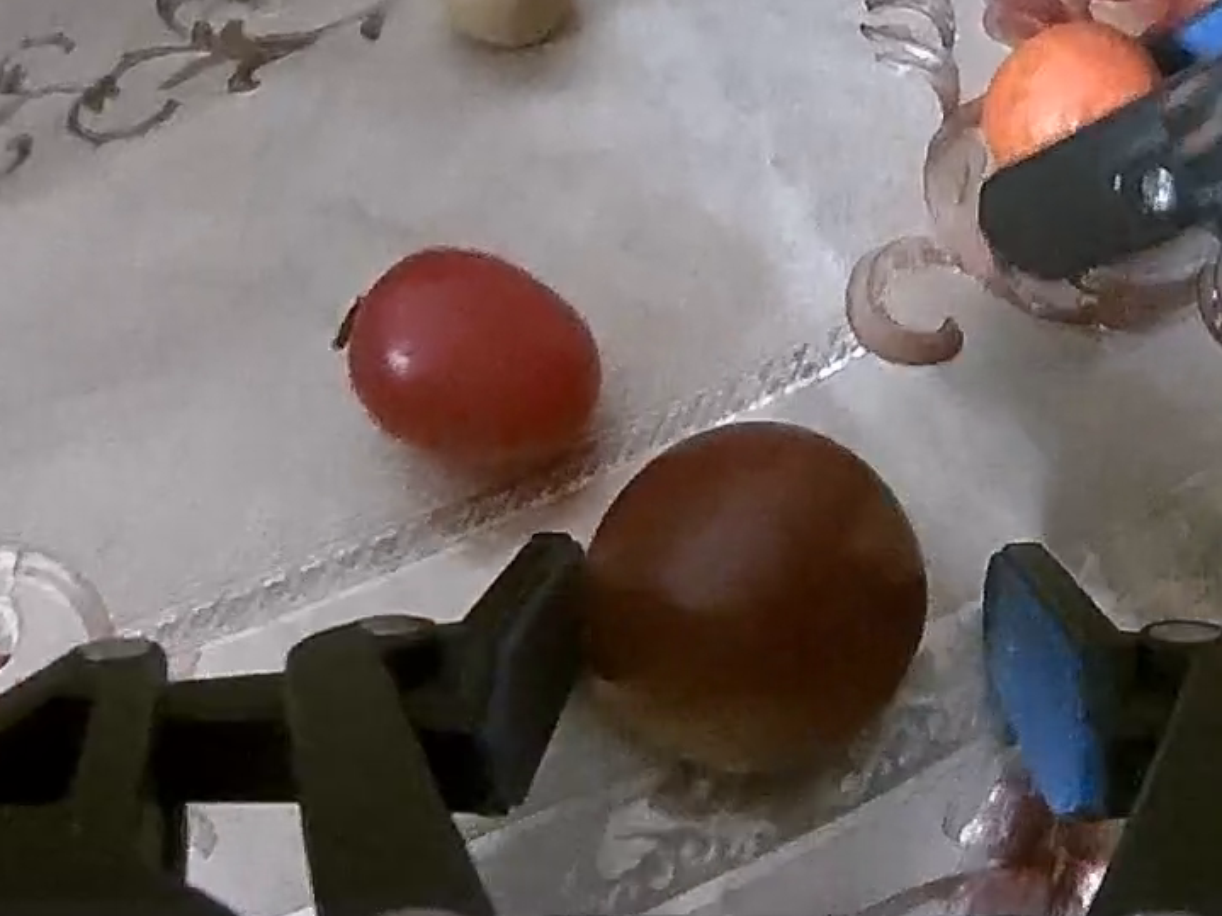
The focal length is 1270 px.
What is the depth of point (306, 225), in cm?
20.4
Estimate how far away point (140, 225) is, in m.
0.203
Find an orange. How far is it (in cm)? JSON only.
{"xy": [1064, 79], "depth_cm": 18.2}
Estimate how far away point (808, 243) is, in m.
0.203
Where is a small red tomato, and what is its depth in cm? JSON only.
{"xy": [469, 362], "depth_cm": 16.4}
